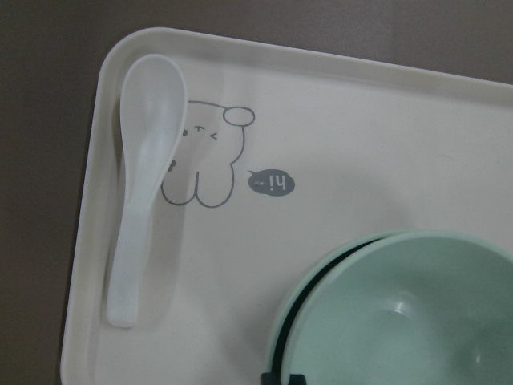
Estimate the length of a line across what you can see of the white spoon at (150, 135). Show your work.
Real size: about 11.7 cm
Opposite edges: (142, 273), (156, 55)
Size in the image = sqrt((156 - 142)^2 + (273 - 55)^2) = 218 px
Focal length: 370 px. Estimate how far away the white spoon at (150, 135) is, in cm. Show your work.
Distance from the camera = focal length * real size / size in the image = 370 * 11.7 / 218 = 19.9 cm
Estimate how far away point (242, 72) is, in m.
0.227
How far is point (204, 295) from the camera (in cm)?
21.5
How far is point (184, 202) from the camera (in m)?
0.217
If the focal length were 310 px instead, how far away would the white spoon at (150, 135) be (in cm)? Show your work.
Distance from the camera = focal length * real size / size in the image = 310 * 11.7 / 218 = 16.6 cm
